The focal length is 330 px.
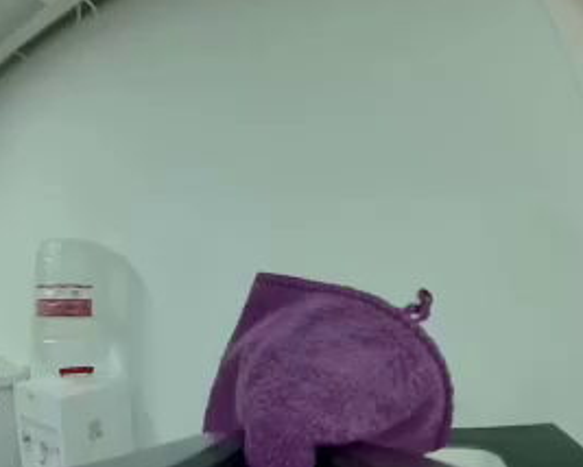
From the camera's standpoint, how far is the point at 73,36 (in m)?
1.607

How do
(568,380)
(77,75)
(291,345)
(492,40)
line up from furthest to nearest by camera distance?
(77,75)
(492,40)
(568,380)
(291,345)

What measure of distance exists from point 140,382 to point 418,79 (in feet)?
4.409

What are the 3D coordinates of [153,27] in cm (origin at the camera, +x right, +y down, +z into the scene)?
(-61.7, -96.8, 134.5)

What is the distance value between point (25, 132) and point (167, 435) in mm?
1848

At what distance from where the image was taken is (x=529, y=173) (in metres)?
0.778

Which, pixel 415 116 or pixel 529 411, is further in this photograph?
pixel 415 116

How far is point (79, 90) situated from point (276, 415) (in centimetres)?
189.9

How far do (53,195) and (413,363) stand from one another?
174.4cm

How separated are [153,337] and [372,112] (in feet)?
3.311

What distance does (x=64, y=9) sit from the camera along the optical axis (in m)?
1.546

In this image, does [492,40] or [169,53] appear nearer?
[492,40]

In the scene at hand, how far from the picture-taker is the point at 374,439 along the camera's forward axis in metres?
0.088

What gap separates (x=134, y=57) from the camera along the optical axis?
134.5 cm

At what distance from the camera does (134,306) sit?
42.90 inches

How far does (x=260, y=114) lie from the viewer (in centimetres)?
106.2

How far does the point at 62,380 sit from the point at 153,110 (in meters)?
1.055

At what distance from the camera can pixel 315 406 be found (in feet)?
0.297

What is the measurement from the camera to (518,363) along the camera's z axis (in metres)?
0.703

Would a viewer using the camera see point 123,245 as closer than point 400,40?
No

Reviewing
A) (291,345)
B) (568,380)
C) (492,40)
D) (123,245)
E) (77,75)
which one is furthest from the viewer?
(77,75)

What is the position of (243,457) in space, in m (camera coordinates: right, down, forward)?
(-0.014, 0.068, 0.086)

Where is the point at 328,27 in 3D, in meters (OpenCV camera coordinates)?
(0.130, -0.703, 1.045)
